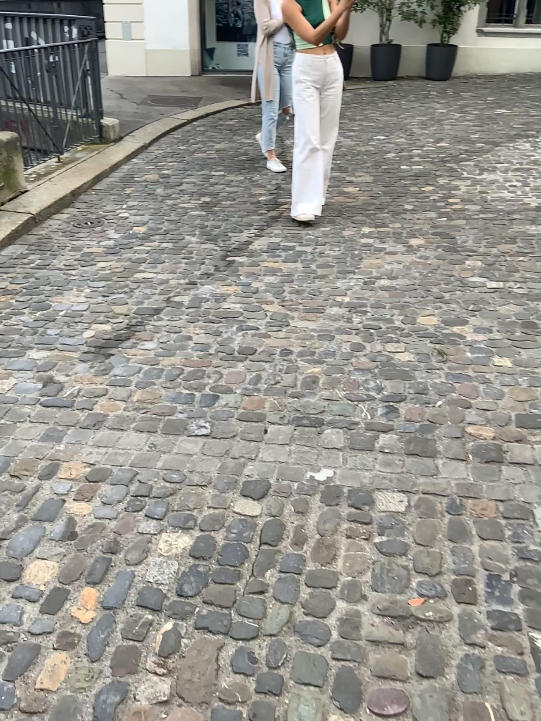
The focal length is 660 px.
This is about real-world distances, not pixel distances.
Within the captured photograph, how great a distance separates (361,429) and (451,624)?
36.3 inches

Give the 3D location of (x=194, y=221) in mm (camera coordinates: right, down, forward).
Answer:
(-555, -1020, 4812)

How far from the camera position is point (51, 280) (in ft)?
13.0

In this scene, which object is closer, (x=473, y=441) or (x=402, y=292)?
(x=473, y=441)

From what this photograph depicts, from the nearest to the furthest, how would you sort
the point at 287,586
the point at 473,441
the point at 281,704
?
1. the point at 281,704
2. the point at 287,586
3. the point at 473,441

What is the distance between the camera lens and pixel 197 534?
6.82 feet

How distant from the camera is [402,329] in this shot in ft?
10.6

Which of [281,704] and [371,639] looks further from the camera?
[371,639]

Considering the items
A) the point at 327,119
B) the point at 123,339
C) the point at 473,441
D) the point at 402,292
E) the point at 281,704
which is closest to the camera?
the point at 281,704

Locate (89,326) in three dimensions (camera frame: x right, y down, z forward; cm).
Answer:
(-93, -17, 339)

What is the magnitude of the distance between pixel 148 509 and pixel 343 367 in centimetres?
115

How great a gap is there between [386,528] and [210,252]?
263 centimetres

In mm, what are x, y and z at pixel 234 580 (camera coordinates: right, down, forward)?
(-101, 629, 1905)

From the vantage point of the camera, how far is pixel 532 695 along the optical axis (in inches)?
61.7

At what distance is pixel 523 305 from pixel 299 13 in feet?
8.59

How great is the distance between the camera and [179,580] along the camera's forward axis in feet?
6.26

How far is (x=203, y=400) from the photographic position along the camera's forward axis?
2.74m

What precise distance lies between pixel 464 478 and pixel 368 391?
2.00ft

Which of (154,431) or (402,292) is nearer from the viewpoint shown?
(154,431)

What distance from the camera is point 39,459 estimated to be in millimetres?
2425

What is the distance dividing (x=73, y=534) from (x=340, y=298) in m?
2.00

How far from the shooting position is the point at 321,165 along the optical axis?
4.67 metres

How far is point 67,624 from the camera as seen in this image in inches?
69.9
